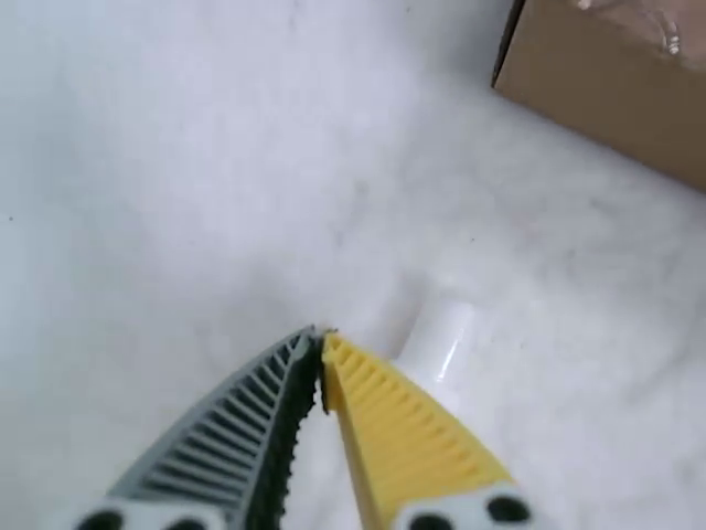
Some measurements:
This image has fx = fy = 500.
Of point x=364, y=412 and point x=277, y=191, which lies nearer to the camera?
point x=364, y=412
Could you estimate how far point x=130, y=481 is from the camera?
8.1 cm
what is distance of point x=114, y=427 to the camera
17.0 cm
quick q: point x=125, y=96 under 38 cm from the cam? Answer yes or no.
yes
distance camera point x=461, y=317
15.4 cm
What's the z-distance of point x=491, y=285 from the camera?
15.1 cm
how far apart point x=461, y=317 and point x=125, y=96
14.1 cm
